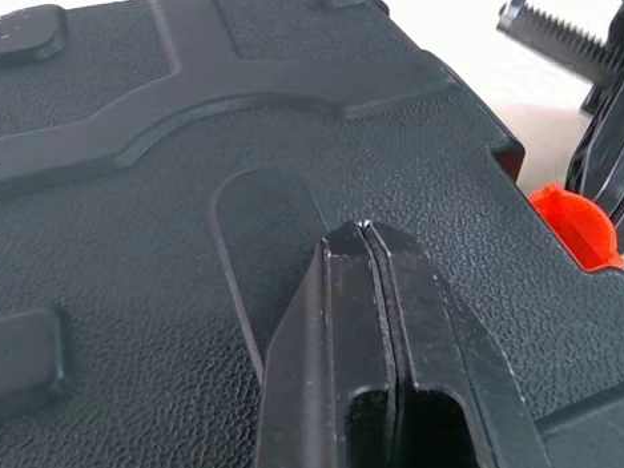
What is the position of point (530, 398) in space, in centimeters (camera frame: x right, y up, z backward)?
(3.9, -3.0, -9.5)

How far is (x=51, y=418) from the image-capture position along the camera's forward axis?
0.09 metres

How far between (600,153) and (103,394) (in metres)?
0.15

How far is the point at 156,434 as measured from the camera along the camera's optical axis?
8.9 cm

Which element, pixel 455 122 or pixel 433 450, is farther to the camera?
pixel 455 122

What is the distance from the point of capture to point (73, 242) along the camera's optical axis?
11.4cm

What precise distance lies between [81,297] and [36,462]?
0.102 ft

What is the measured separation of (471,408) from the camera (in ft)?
0.19

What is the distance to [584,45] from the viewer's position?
162 millimetres

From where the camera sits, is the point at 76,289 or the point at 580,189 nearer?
the point at 76,289

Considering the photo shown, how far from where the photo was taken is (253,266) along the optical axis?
0.349 ft

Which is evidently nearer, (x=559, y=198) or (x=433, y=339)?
(x=433, y=339)

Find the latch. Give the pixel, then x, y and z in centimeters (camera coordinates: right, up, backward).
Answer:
(574, 226), at (7.5, 0.2, -15.0)

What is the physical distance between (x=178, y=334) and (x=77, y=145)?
62mm

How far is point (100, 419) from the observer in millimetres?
92

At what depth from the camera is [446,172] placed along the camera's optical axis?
0.13 meters

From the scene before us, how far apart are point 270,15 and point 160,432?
140 millimetres

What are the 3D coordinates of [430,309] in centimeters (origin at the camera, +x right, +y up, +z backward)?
(1.6, -1.0, -7.1)
